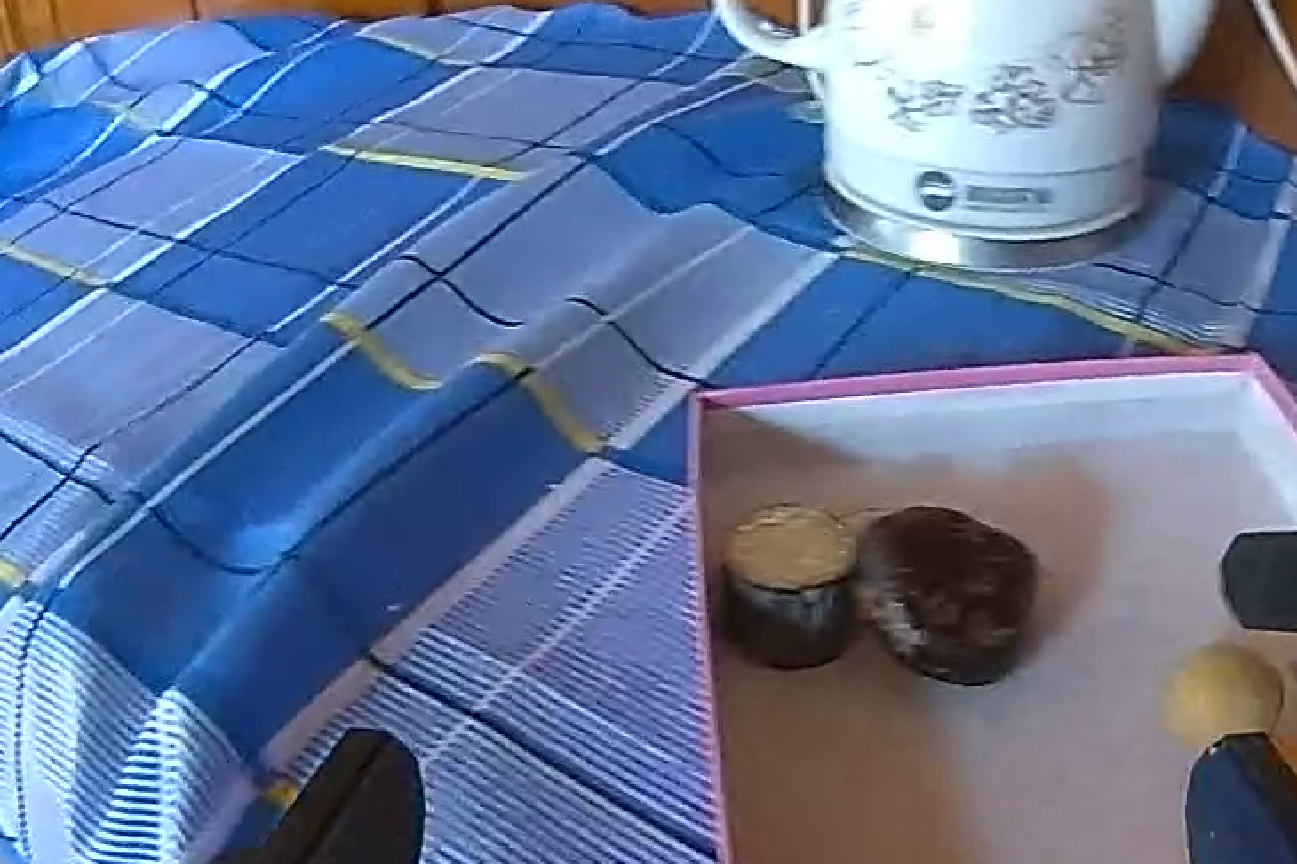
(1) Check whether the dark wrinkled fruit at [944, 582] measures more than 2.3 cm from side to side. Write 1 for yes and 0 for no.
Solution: 1
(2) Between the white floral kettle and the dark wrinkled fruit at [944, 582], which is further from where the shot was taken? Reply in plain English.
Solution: The white floral kettle is the more distant one.
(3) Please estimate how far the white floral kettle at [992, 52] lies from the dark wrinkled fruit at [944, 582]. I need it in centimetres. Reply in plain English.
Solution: Approximately 23.2 cm.
